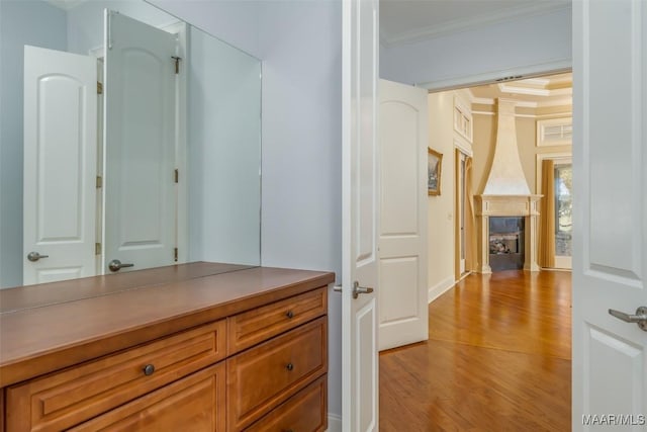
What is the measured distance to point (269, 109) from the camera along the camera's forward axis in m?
2.22

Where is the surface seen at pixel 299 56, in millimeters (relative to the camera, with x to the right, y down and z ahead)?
(-135, -904, 2129)

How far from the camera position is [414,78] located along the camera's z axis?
368cm

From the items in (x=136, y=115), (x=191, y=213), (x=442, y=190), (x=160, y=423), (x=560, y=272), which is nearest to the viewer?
(x=160, y=423)

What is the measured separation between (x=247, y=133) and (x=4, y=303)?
142 cm

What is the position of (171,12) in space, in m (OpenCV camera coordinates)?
(-0.73, -0.98, 1.81)

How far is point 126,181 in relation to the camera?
1.66 m

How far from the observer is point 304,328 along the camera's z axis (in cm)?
177

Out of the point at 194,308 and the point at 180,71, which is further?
the point at 180,71

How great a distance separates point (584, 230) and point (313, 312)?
119 centimetres

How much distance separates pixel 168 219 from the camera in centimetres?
190

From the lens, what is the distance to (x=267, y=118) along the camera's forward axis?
2223 mm

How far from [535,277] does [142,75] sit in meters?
7.05

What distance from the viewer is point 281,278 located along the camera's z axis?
71.1 inches

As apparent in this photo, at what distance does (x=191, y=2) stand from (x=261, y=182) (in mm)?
993

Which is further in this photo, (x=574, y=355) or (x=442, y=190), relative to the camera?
(x=442, y=190)

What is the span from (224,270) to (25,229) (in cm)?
92

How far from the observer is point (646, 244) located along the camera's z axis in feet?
3.66

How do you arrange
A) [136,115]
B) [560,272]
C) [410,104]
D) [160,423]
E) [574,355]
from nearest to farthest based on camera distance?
[160,423] < [574,355] < [136,115] < [410,104] < [560,272]

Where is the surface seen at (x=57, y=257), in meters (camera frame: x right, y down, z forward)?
(-0.96, 0.15, 1.36)

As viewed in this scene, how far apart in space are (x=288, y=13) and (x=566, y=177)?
7.48m

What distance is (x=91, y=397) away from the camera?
905 mm

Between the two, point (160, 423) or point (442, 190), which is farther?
point (442, 190)
